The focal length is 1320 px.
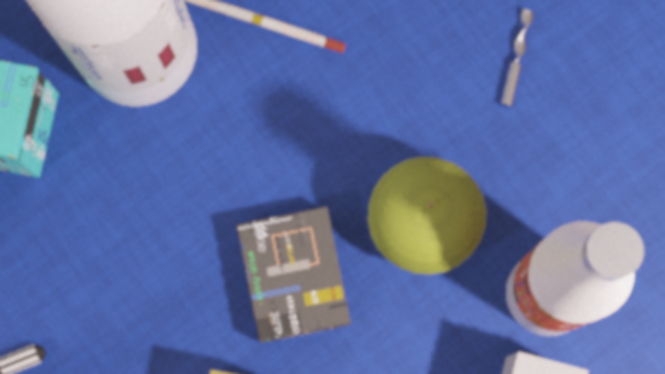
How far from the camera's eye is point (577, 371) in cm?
85.7

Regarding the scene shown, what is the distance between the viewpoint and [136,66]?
0.865m

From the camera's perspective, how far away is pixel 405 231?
87.1cm

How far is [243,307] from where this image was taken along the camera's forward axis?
0.932 metres

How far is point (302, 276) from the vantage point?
91.0 centimetres

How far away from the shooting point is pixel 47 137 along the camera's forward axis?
0.951m

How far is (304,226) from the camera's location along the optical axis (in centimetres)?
91.7
